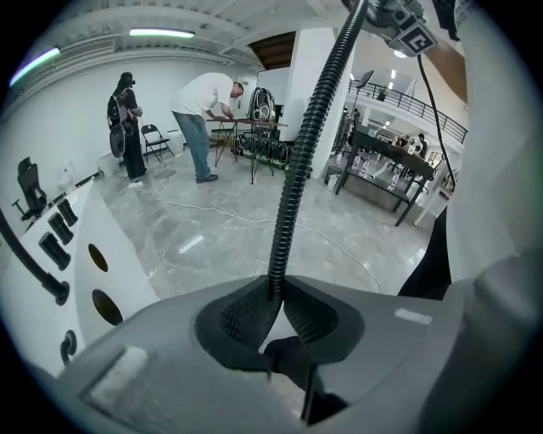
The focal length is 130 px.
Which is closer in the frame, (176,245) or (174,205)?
(176,245)

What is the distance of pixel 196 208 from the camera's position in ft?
3.624

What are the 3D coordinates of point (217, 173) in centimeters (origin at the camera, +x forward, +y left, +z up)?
(176.0, 81.6, 58.2)

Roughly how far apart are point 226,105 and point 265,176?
1.050m

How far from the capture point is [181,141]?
2518mm

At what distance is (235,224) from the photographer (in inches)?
40.25

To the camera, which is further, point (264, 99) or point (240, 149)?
point (240, 149)

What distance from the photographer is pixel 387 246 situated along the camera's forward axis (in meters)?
1.001

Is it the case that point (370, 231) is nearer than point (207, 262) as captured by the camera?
No

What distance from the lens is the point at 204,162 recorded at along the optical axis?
4.429 feet

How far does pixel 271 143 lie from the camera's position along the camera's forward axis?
6.976 ft

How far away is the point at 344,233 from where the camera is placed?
108.7 cm

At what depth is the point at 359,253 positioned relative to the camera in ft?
3.026

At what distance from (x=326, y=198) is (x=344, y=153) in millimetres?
1924

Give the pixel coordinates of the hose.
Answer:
(300,161)

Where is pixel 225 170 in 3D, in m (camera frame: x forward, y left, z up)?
(1.869, 0.740, 0.653)

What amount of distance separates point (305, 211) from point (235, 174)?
1.175m

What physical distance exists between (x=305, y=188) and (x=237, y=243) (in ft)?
3.935
